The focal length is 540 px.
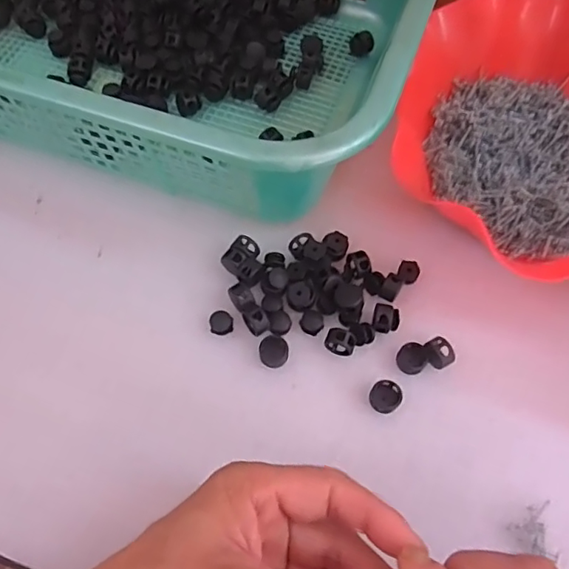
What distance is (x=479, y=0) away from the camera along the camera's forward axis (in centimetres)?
37.9

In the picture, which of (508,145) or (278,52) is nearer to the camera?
(508,145)

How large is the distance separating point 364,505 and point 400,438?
83 mm

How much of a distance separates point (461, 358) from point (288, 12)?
31.0 centimetres

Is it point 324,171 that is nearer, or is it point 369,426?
point 369,426

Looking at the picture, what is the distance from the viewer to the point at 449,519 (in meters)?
0.278

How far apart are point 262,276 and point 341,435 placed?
10.3 centimetres

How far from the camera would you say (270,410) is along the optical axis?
1.003 ft

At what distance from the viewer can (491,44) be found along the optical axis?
39.0cm

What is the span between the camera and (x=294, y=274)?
33.3cm

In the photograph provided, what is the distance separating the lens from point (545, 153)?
0.371 m

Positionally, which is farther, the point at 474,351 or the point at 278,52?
the point at 278,52

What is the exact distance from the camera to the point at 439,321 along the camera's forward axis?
0.329m

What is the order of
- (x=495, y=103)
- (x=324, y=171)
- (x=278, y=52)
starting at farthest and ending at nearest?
(x=278, y=52), (x=495, y=103), (x=324, y=171)

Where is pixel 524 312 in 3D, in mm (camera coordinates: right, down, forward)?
(145, 17, 328)

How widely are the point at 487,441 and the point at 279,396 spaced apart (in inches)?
4.57

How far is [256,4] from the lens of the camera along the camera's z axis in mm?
446

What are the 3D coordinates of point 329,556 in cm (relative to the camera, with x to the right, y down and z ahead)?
(1.9, 11.5, 22.9)

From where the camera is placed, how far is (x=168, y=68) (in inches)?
15.64

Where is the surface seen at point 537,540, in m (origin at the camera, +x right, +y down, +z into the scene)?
(0.126, 0.128, 0.271)

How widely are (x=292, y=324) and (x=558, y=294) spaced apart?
165mm

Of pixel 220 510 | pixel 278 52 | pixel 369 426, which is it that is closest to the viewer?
pixel 220 510

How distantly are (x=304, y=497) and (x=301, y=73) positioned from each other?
30.8cm
